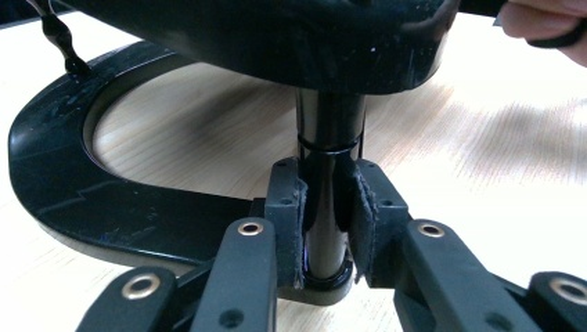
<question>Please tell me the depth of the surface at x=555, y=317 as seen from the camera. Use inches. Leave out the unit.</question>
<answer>2.1</answer>
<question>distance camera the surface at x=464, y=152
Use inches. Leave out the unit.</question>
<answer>7.4</answer>
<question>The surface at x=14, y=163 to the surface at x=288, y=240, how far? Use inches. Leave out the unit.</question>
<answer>6.3</answer>
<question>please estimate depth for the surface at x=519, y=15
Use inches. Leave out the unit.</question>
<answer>6.5</answer>
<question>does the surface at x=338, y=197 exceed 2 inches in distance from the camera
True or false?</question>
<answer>true</answer>
